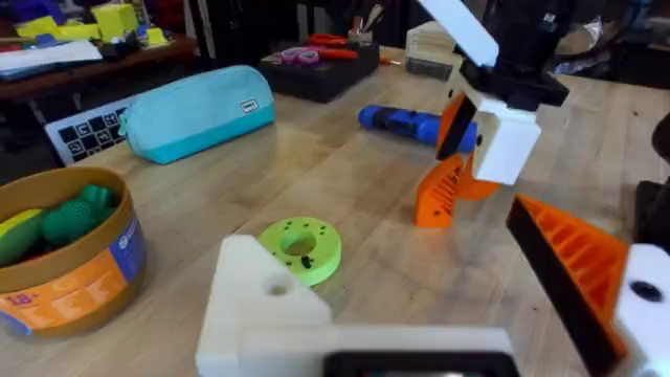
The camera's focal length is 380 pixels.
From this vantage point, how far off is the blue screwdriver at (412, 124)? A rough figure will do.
Approx. 0.58 metres.
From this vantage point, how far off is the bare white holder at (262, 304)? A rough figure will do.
Approx. 0.11 metres.
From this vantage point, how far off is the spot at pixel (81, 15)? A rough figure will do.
Approx. 1.50 metres.
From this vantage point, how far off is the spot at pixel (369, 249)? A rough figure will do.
Approx. 0.41 metres.
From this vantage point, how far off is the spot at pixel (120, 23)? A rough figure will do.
Approx. 1.33 metres.
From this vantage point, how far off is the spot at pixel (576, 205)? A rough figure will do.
Approx. 0.46 metres.
